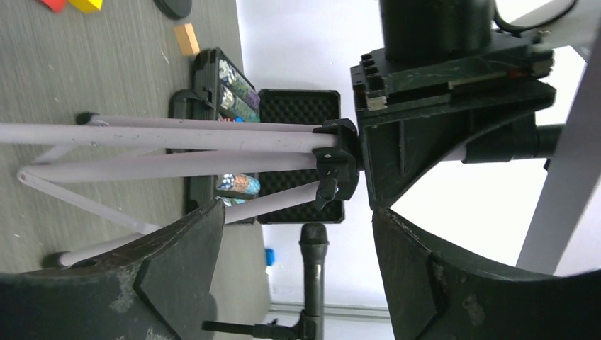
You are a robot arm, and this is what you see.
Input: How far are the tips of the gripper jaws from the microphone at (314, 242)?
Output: 34.7 centimeters
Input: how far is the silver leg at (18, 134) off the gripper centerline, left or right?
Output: 19.2 centimeters left
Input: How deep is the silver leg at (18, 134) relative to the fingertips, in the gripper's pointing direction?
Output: 6.9 centimeters
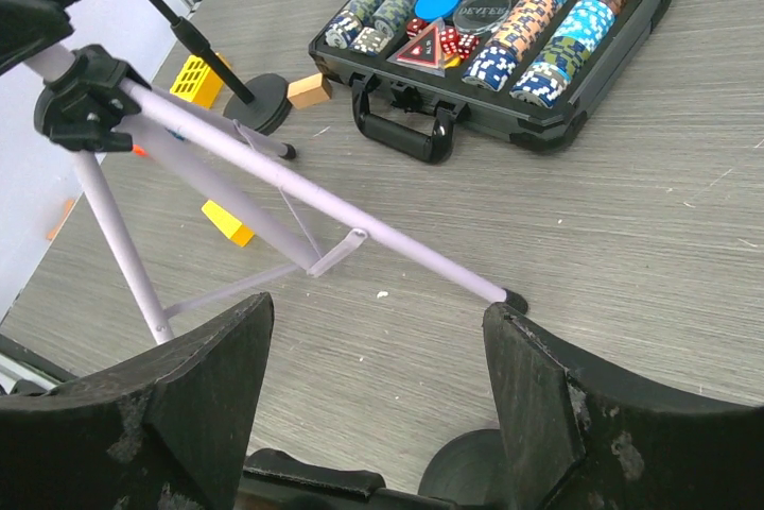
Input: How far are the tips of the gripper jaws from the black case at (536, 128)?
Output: 29.4 centimeters
